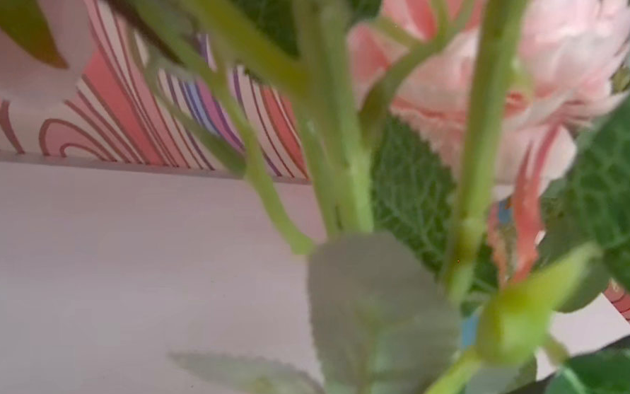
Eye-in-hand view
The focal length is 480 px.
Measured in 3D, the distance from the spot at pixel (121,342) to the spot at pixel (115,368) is 22 mm.
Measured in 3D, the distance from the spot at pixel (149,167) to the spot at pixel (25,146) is 104 mm.
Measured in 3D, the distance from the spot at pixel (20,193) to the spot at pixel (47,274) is 97 mm.
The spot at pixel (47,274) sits 430 mm from the camera.
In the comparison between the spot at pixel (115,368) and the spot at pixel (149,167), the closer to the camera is the spot at pixel (115,368).
